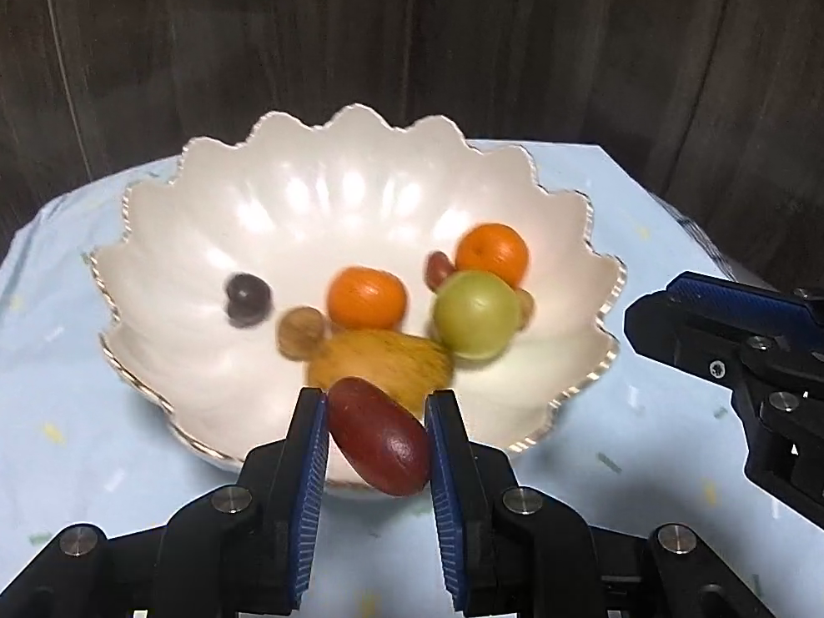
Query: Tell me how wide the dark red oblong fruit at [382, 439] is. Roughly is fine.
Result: 2 centimeters
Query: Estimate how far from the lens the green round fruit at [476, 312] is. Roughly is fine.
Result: 26 centimeters
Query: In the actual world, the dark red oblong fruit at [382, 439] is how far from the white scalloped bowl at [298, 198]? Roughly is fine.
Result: 27 centimeters
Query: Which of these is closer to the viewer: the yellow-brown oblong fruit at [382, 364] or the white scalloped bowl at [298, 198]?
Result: the yellow-brown oblong fruit
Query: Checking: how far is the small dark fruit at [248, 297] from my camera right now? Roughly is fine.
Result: 28 centimeters
